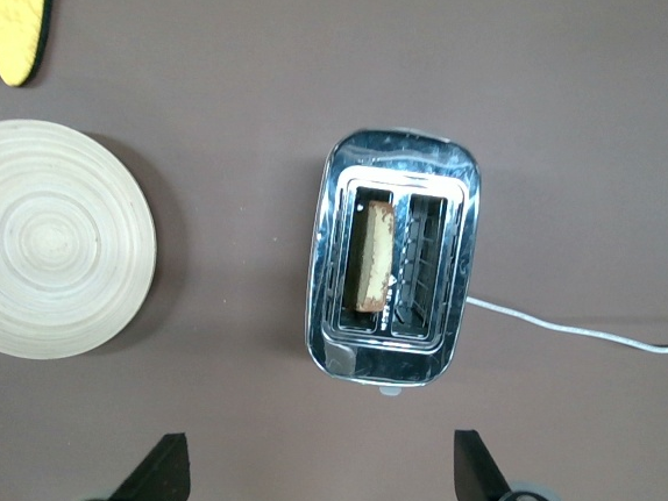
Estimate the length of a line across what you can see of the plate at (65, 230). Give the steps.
Physical size ≈ 28.9 cm
Opposite edges: (66, 127), (66, 356)
Size in pixels = 356 − 127 = 229 px
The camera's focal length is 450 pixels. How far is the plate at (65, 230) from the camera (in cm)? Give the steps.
Depth = focal length × physical size ÷ size in pixels = 450 × 28.9 ÷ 229 = 56.8 cm
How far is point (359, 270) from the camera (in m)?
0.436
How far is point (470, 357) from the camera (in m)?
0.631
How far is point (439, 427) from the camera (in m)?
0.644
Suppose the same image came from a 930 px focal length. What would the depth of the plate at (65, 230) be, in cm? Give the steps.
Depth = focal length × physical size ÷ size in pixels = 930 × 28.9 ÷ 229 = 117.4 cm
